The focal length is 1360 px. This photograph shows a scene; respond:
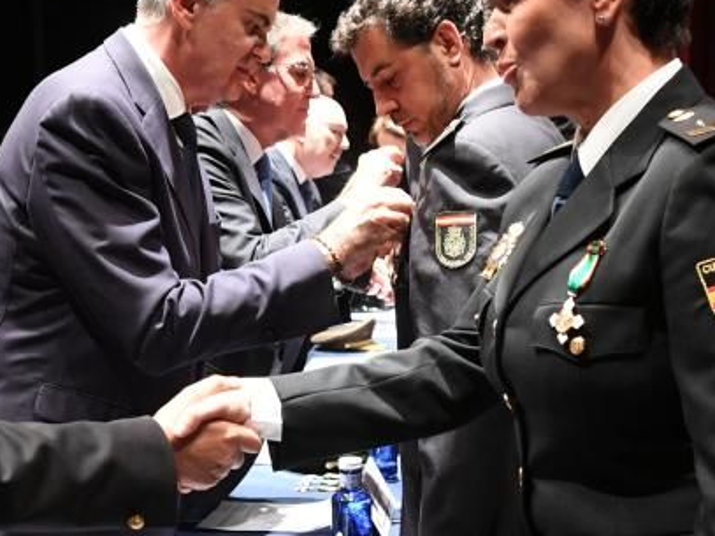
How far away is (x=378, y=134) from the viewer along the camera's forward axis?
249 inches

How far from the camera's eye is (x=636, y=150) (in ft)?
4.64

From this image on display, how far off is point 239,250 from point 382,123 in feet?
10.6

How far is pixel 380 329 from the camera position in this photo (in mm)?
5398

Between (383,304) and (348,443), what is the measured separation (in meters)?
4.23

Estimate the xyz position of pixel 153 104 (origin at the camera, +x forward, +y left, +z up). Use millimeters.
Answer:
(2117, 310, 247)

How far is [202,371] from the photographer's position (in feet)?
8.00

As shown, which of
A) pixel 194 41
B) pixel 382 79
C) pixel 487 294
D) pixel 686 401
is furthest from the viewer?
pixel 382 79

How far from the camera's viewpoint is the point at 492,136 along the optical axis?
87.4 inches

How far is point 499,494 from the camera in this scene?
84.4 inches

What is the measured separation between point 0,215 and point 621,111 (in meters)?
1.00

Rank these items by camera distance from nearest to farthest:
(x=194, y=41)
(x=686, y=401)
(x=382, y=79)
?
1. (x=686, y=401)
2. (x=194, y=41)
3. (x=382, y=79)

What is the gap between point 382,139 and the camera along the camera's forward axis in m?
6.35

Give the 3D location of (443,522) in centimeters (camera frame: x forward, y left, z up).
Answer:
(214, -14, -41)

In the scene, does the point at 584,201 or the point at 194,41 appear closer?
the point at 584,201

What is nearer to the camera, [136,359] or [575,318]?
[575,318]

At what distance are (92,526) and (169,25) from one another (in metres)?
0.99

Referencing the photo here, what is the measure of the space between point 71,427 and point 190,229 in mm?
793

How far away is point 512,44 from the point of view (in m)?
1.51

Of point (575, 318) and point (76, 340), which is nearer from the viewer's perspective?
point (575, 318)

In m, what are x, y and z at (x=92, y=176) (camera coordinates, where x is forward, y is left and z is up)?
(1.98, 0.38, 0.13)

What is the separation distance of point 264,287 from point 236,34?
0.42 metres

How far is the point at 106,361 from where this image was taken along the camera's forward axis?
2057mm
